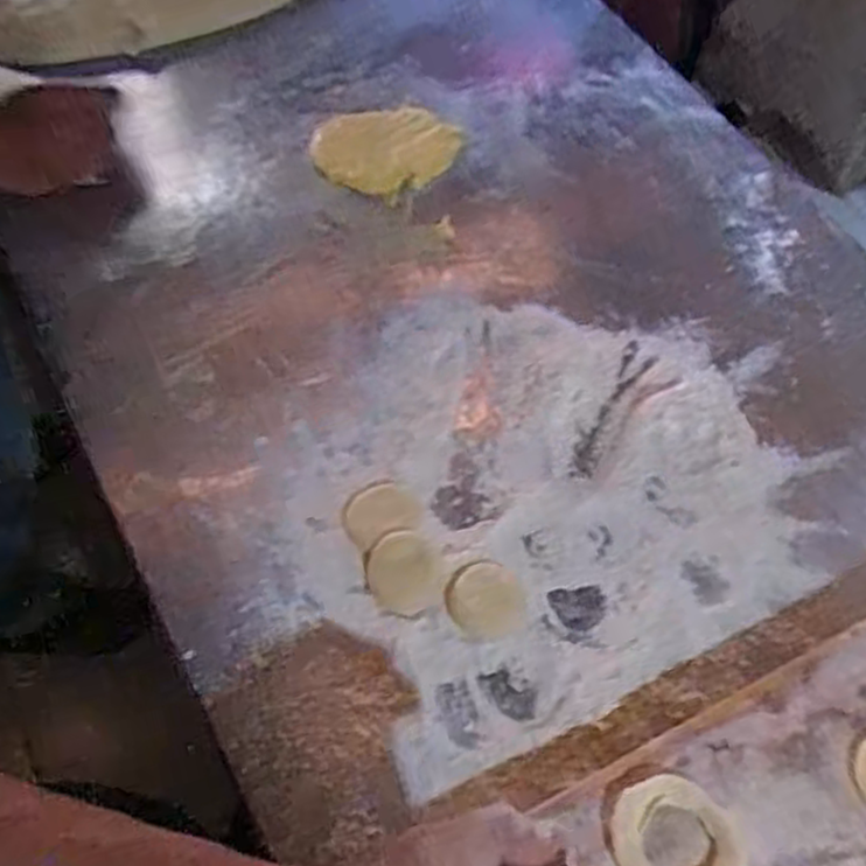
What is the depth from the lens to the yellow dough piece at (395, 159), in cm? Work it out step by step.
Edge pixels: (311, 160), (463, 140)
Actual size across the view ≈ 13.4 cm
Size in the image = √((463 - 311)² + (160 - 140)²) = 153 px
Focal length ≈ 900 px
Depth = focal length × actual size / size in the image = 900 × 13.4 / 153 = 78.8 cm
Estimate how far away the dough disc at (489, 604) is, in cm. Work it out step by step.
Edge pixels: (444, 599), (525, 599)
Actual size across the view ≈ 5.2 cm
Size in the image = 525 - 444 = 81 px
Depth = focal length × actual size / size in the image = 900 × 5.2 / 81 = 57.8 cm
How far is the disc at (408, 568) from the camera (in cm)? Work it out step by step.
Edge pixels: (404, 529), (403, 617)
Actual size across the view ≈ 5.6 cm
Size in the image = √((404 - 403)² + (617 - 529)²) = 88 px
Depth = focal length × actual size / size in the image = 900 × 5.6 / 88 = 57.3 cm
